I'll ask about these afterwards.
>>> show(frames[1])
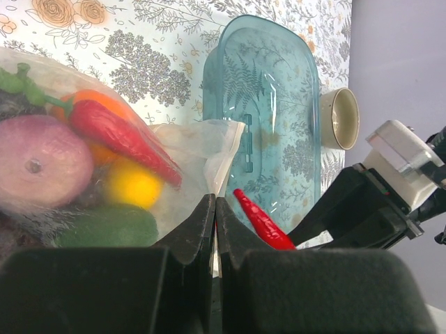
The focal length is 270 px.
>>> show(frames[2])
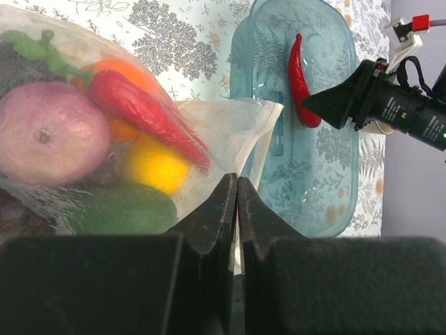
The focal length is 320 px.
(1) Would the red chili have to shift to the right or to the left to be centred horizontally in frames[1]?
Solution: right
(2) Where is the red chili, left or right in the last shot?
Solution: left
